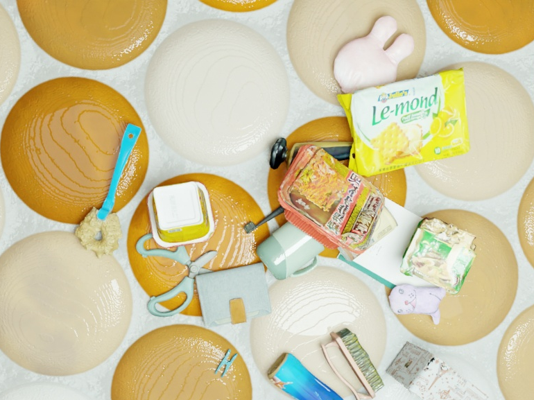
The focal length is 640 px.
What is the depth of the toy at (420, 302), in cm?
121.9
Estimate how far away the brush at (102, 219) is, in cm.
116.3
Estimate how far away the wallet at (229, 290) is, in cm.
119.4
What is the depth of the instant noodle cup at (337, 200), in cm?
113.2
